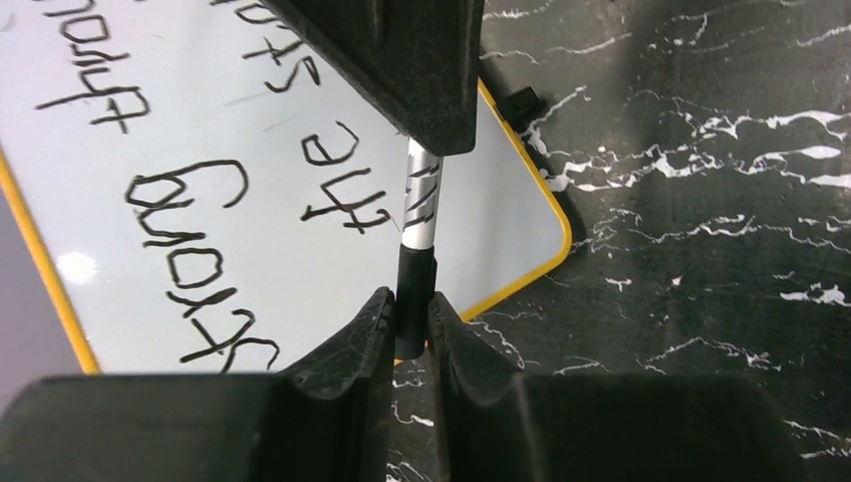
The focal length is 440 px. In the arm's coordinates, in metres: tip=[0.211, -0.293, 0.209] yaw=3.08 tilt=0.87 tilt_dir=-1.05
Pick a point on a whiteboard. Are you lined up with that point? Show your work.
Whiteboard: at (202, 171)
Spot straight below the gripper: (547, 235)
Error right in the image ≈ -0.154 m
Error up in the image ≈ 0.041 m
Image right, in the arm's axes = (cos(yaw), sin(yaw)) = (cos(3.08), sin(3.08)) = (-0.998, 0.062)
Image up, in the arm's axes = (-sin(yaw), cos(yaw)) = (-0.062, -0.998)
Move = error right × image right + error up × image up = -0.154 × (-0.998, 0.062) + 0.041 × (-0.062, -0.998) = (0.151, -0.050) m
Goal = tip + move = (0.211, -0.293) + (0.151, -0.050) = (0.362, -0.343) m
Distance to move = √(0.151² + (-0.050)²) = 0.159 m
Lined up (within 0.02 m)? 0.159 ≥ 0.02, so no
